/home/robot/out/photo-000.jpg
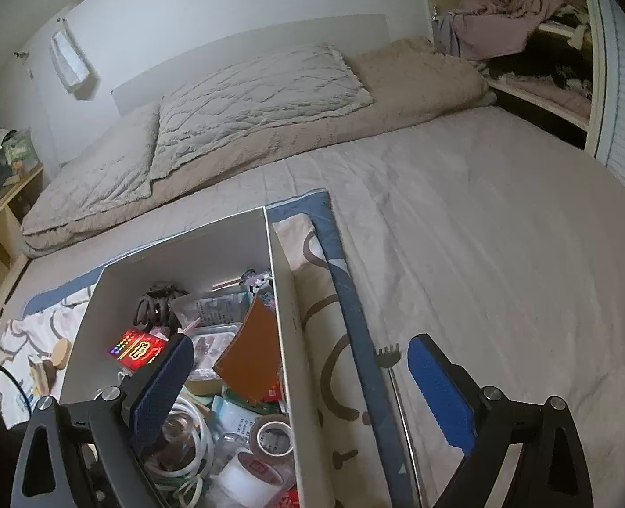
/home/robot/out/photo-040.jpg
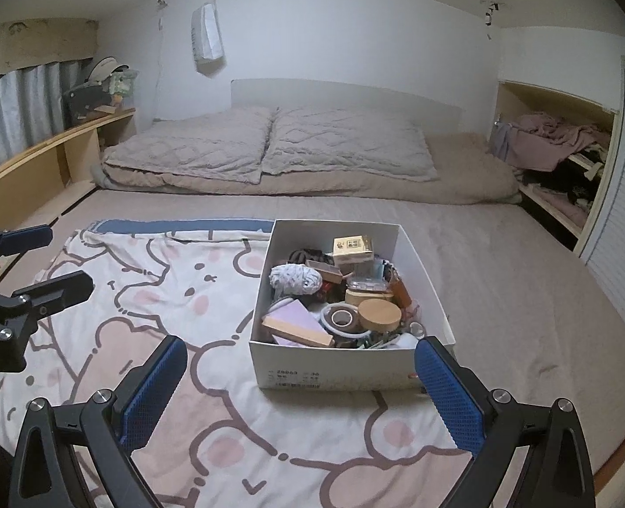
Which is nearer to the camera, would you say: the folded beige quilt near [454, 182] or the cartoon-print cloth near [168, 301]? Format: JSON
{"estimate": "cartoon-print cloth"}
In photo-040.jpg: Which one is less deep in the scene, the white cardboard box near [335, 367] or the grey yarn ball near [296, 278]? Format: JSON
{"estimate": "white cardboard box"}
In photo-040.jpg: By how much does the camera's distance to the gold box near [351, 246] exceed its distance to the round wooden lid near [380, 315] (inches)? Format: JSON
{"estimate_in": 4.5}
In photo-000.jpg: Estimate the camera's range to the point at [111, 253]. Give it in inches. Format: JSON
{"estimate_in": 22.5}
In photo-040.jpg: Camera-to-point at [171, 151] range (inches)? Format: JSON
{"estimate_in": 35.4}
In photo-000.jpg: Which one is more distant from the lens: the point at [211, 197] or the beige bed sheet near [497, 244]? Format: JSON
{"estimate": "point at [211, 197]"}
